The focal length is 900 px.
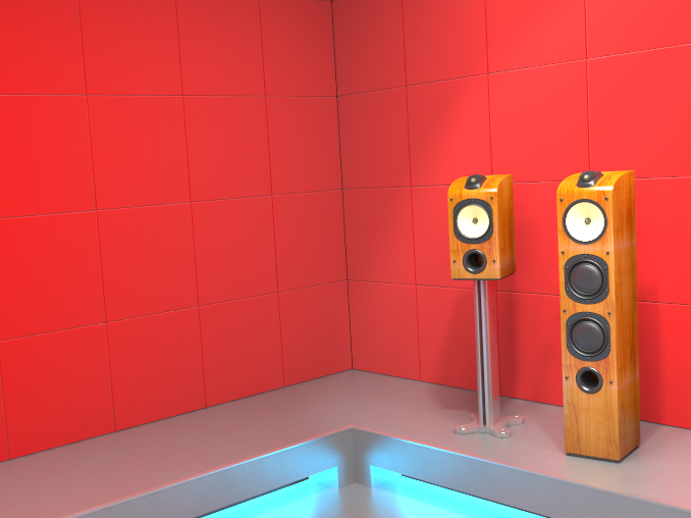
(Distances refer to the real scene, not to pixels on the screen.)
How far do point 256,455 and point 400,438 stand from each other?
596 millimetres

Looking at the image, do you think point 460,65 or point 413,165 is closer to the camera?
point 460,65

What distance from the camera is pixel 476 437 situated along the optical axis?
12.1 feet

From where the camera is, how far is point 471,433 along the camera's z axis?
375 centimetres

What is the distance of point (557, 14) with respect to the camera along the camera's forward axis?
3.89m

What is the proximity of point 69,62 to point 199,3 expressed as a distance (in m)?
0.76

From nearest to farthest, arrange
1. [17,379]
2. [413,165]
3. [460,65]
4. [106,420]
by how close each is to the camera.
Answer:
[17,379], [106,420], [460,65], [413,165]

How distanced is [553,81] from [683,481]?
174cm

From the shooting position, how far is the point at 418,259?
4602 millimetres

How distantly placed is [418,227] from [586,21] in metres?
1.29

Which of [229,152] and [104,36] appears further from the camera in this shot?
[229,152]

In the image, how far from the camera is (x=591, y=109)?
3.82 metres

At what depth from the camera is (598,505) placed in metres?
3.09

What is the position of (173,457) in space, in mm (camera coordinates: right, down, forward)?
(-694, 801, 3610)

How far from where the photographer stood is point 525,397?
4225mm

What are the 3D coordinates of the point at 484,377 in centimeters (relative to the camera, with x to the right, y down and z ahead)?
(57, 49, 374)

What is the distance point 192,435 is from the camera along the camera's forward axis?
3900 mm

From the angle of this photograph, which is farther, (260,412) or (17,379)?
(260,412)

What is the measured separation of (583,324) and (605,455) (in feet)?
1.58

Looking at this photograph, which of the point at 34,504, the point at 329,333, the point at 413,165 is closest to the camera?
the point at 34,504

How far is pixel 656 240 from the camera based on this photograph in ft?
12.1

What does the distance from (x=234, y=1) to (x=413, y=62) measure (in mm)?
923

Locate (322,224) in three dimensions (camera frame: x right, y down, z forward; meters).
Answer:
(-0.12, -0.18, 4.85)
